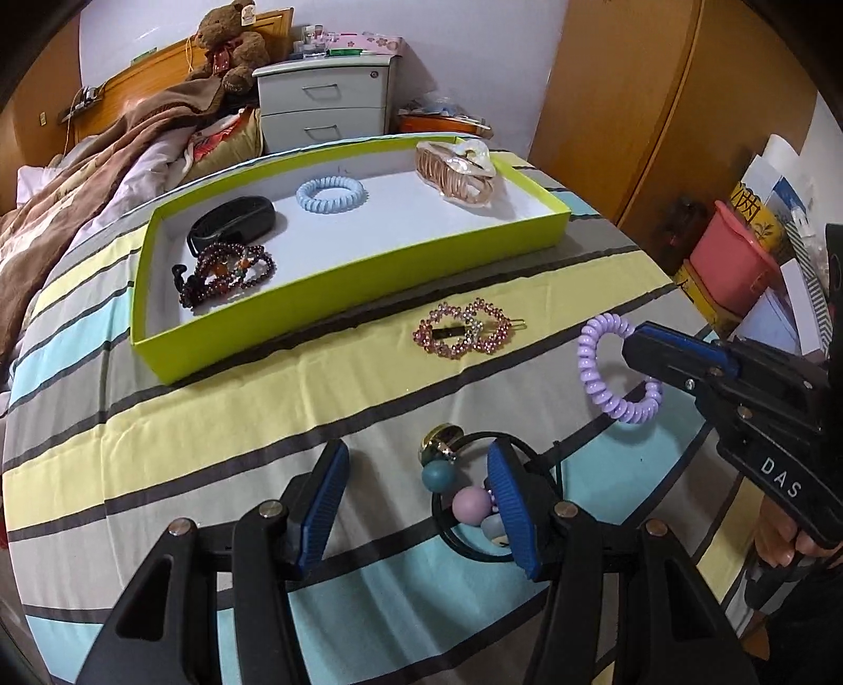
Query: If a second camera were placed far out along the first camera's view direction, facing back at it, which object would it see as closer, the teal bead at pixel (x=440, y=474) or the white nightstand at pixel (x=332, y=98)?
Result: the white nightstand
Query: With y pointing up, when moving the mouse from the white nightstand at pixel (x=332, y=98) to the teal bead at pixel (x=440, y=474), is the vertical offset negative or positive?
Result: negative
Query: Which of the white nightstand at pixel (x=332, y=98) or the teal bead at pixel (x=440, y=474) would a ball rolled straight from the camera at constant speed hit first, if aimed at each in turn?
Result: the teal bead
